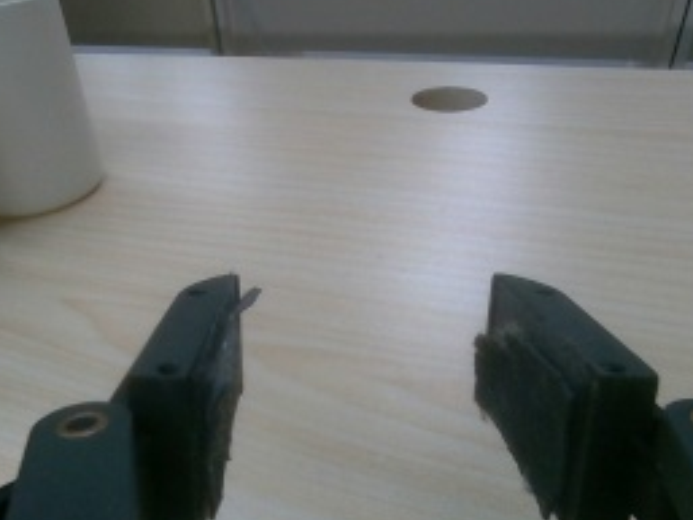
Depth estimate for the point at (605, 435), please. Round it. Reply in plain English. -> The z-distance from the camera to the point at (605, 435) is 3 inches.
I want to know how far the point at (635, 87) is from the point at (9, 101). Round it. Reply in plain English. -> Measured in 3D, the distance from the point at (635, 87) to the point at (9, 101) is 15 inches.
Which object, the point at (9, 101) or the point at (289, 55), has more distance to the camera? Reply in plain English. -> Given the point at (9, 101) and the point at (289, 55), the farther one from the lens is the point at (289, 55).
